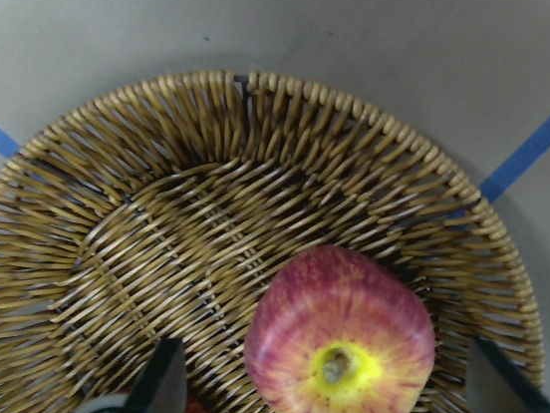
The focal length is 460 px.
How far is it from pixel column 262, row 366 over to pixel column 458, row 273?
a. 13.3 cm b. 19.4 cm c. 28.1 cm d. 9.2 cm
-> d
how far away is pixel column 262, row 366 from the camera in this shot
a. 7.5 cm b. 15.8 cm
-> b
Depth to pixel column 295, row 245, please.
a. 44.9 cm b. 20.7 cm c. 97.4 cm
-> b
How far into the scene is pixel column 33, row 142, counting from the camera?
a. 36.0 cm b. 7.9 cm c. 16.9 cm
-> c
